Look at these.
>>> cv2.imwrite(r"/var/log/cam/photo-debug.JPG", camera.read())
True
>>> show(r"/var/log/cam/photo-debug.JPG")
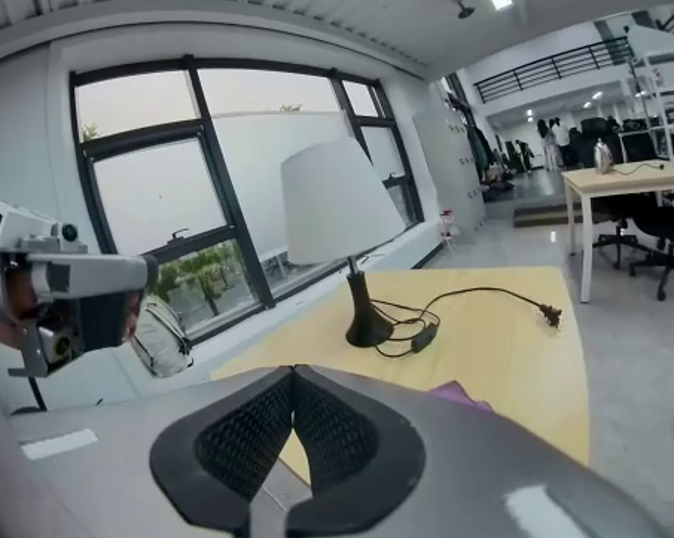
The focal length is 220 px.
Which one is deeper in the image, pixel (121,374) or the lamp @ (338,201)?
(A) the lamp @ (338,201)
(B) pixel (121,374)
B
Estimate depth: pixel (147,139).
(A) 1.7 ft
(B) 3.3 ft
B
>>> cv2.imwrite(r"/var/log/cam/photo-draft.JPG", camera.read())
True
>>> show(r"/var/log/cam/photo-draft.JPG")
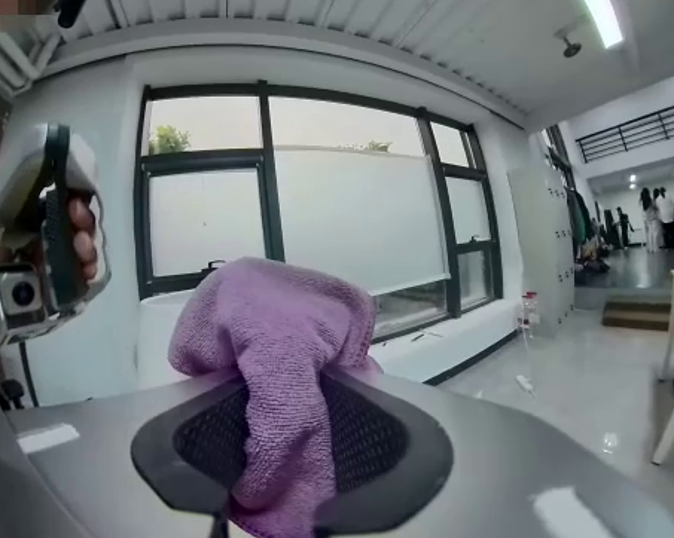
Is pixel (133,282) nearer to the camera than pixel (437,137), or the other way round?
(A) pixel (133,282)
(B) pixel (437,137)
A
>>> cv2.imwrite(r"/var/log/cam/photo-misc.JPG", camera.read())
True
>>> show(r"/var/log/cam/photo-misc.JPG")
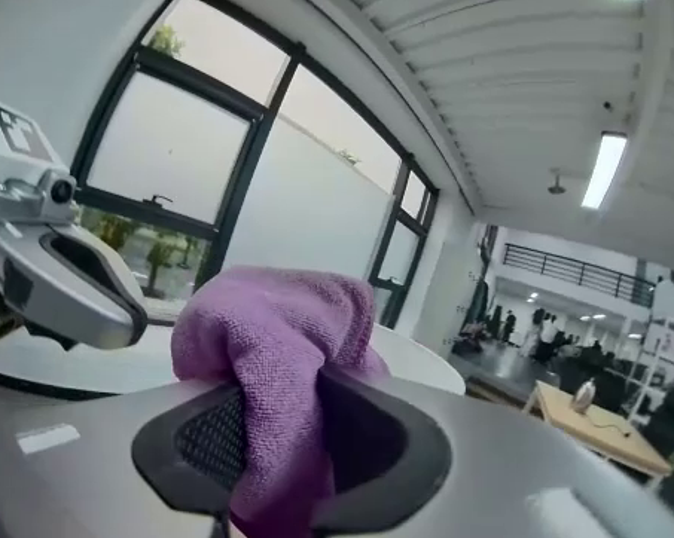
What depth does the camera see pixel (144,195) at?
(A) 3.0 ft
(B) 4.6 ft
A
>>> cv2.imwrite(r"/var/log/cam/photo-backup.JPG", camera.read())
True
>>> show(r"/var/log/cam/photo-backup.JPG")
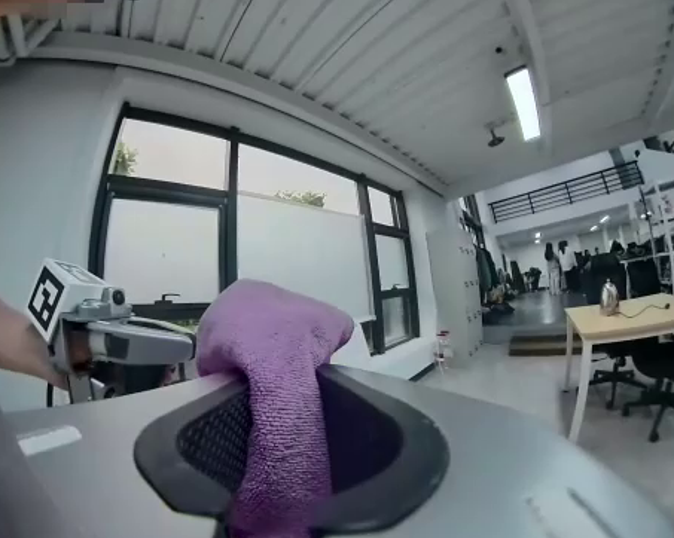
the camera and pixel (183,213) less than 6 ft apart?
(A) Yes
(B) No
A
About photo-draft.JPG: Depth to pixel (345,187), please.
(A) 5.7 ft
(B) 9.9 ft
A
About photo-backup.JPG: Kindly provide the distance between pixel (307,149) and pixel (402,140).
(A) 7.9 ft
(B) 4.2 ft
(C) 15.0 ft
B
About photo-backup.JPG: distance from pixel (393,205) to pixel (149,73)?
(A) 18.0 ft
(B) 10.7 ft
B
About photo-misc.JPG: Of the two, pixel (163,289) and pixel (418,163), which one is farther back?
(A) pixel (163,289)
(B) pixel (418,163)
B
